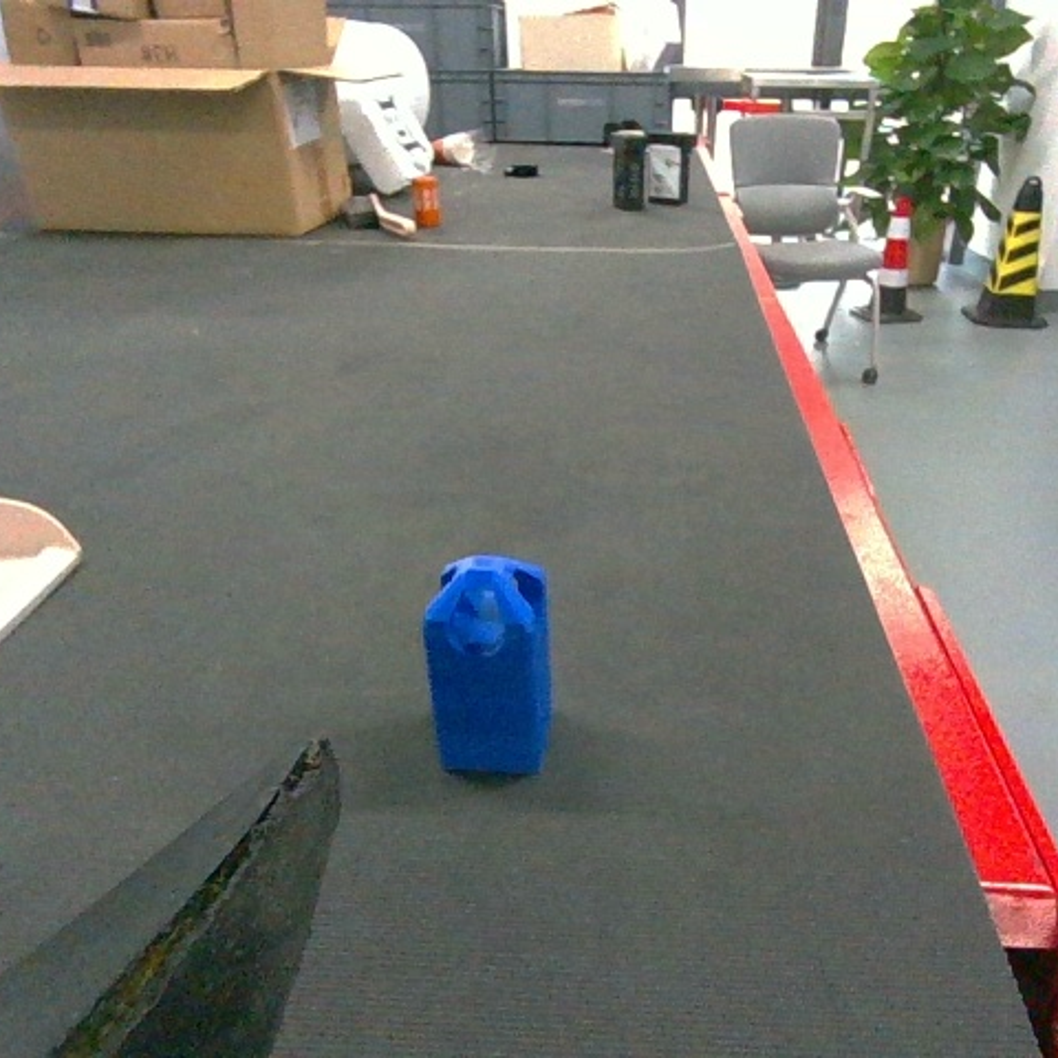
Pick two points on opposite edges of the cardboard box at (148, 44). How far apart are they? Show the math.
Actual size ≈ 24.7 cm
Endpoints: (78, 44), (234, 44)
Size in pixels = 234 - 78 = 156 px
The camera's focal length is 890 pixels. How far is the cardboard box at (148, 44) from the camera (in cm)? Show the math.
Depth = focal length × actual size / size in pixels = 890 × 24.7 / 156 = 140.9 cm
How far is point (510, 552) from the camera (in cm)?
58.1
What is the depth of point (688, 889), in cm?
34.5
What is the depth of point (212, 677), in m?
0.462
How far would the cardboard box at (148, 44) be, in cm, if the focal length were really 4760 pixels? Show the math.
Depth = focal length × actual size / size in pixels = 4760 × 24.7 / 156 = 753.7 cm
